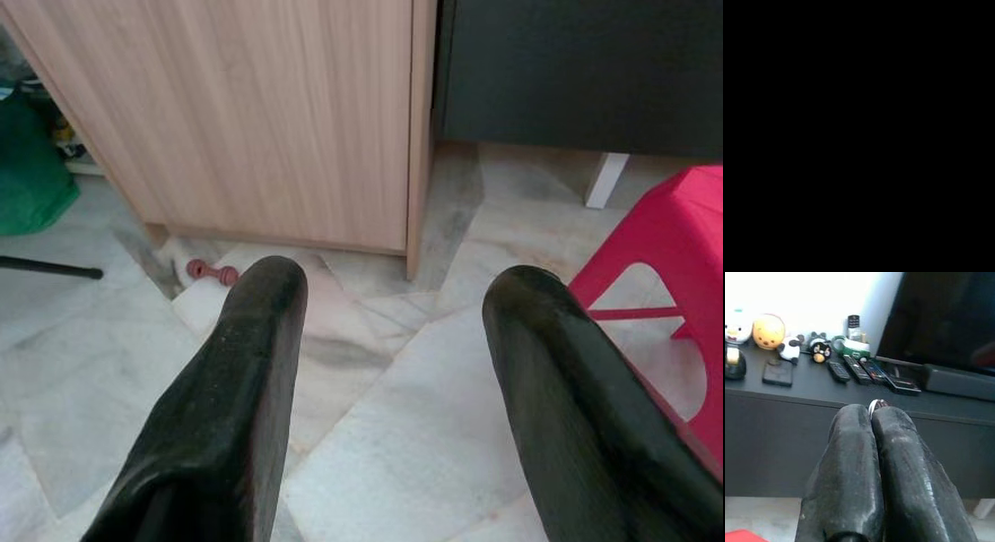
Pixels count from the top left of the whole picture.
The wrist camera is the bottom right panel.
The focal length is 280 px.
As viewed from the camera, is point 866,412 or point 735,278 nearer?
point 866,412

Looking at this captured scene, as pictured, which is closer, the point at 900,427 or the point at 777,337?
the point at 900,427

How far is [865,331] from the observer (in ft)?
3.513

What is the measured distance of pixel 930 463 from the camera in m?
0.063

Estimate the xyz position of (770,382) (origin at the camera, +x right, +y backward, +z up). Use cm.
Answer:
(-22.2, -68.3, 6.1)

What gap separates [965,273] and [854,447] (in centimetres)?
97.5

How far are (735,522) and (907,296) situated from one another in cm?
93.9

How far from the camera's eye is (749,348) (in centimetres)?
83.3

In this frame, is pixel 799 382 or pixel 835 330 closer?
pixel 799 382

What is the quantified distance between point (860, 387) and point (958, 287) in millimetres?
457

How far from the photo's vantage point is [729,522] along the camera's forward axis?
36.89 inches

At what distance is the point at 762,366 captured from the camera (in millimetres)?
747

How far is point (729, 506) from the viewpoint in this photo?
99.0cm

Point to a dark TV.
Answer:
(984, 306)

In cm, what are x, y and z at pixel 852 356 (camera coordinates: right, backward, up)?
(-3.0, -97.8, 17.6)

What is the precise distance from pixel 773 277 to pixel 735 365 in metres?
0.407

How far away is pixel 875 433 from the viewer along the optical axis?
3.07 inches

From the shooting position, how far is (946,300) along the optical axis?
0.909 metres
